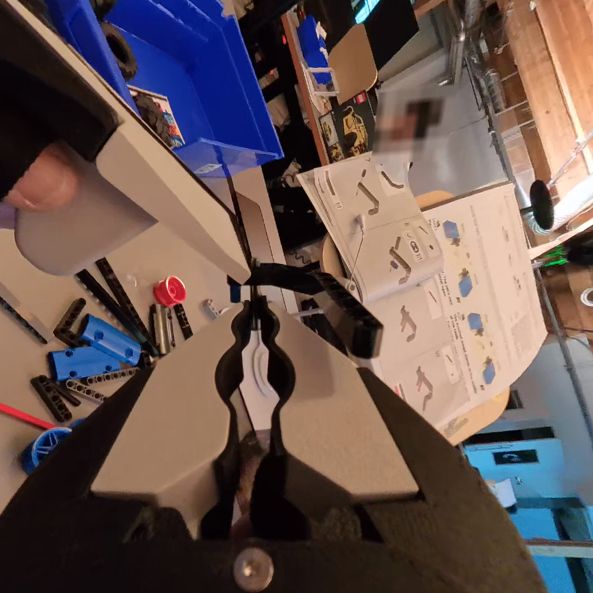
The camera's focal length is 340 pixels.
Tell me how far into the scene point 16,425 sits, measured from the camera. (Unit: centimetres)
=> 19.6
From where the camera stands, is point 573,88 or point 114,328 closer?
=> point 114,328
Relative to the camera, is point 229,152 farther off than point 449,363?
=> no
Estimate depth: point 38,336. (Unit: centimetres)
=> 22.7
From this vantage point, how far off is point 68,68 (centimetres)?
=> 8.1
